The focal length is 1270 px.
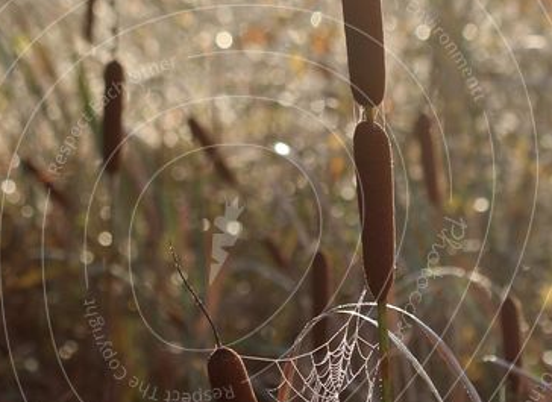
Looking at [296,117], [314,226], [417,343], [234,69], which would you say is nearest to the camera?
[417,343]

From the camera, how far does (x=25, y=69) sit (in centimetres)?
234

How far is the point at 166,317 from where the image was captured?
2431 millimetres

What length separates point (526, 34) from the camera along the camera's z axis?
12.2 ft

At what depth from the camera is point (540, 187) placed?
124 inches

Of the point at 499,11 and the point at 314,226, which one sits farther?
the point at 499,11

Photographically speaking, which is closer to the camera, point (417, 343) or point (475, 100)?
point (417, 343)

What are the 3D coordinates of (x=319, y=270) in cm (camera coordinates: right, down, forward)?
(4, 7, 119)

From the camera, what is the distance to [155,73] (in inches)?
125

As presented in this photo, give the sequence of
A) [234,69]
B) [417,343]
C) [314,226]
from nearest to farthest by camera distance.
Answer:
1. [417,343]
2. [314,226]
3. [234,69]

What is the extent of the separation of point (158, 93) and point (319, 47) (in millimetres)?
784

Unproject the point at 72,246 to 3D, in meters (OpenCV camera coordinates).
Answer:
(-0.43, 0.09, 2.63)

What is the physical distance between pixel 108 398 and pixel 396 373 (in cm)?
49

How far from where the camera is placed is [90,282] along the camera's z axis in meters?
2.56

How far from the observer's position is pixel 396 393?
2076mm

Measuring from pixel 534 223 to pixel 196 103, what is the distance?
0.85 metres

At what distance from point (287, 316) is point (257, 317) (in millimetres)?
101

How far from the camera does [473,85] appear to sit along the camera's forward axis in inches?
109

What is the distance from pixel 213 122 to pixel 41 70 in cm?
48

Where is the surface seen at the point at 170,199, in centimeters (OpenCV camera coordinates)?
(-20, 0, 242)

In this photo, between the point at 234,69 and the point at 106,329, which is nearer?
the point at 106,329

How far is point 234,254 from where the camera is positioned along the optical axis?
2757 millimetres

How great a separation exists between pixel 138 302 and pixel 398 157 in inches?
26.4
